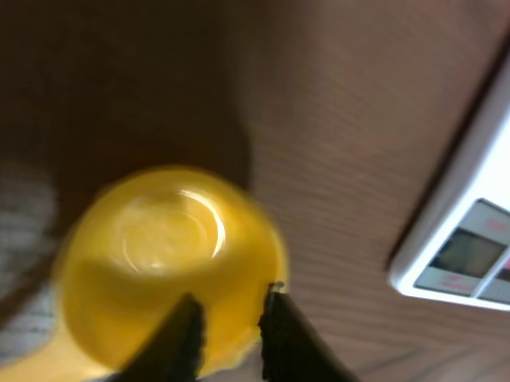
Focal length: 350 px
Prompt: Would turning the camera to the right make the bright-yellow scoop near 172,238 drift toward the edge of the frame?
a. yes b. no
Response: a.

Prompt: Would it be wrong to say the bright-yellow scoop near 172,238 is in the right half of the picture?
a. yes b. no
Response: a.

